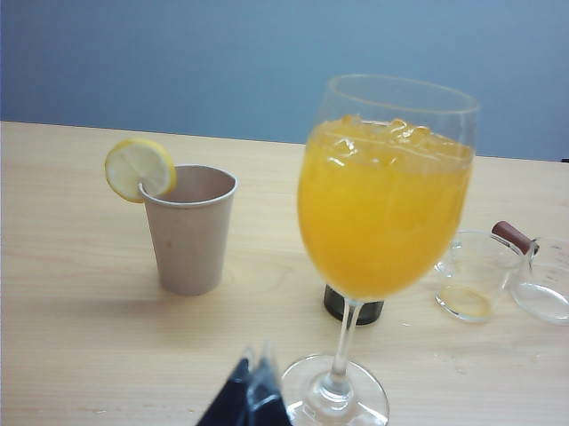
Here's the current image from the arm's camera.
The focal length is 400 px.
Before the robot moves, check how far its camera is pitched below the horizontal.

around 28°

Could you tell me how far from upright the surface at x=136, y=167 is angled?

around 14°

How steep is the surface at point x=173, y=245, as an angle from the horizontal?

around 82°

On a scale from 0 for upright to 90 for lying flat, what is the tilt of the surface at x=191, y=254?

around 7°

